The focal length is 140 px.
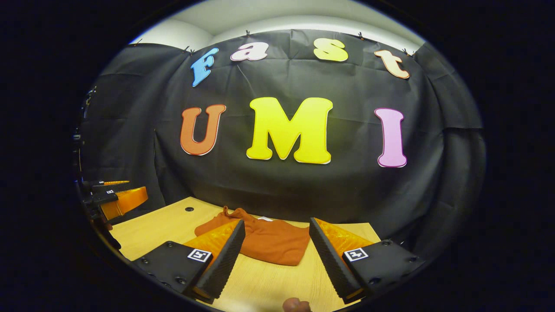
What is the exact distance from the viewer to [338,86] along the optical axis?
53.1 cm

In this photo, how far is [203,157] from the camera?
635 millimetres

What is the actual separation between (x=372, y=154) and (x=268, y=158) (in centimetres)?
45.1

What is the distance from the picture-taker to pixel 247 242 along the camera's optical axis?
1.293 ft

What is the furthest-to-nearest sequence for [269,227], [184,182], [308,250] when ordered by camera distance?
[184,182]
[269,227]
[308,250]

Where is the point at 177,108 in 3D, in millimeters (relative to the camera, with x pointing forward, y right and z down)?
(604, -591, -340)

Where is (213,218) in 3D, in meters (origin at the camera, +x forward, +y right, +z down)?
(0.544, -0.299, 0.308)

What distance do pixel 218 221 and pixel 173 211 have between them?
0.286m

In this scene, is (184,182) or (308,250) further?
(184,182)

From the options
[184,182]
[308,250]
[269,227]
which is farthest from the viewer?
[184,182]

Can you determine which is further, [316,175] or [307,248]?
[316,175]

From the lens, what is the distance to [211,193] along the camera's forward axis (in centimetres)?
68.1

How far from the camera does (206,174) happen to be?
63.6 cm

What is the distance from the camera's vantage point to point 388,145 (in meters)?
0.482

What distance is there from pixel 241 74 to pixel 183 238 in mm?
924

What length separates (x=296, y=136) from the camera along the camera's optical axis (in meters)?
0.554

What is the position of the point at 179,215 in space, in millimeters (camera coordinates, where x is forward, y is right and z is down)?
(512, -492, 314)

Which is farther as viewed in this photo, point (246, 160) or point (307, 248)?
point (246, 160)

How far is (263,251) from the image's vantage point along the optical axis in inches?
13.72

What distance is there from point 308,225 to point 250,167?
0.402 m

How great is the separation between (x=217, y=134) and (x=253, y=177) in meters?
0.300

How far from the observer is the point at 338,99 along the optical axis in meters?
0.530

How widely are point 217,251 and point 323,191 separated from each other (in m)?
0.529
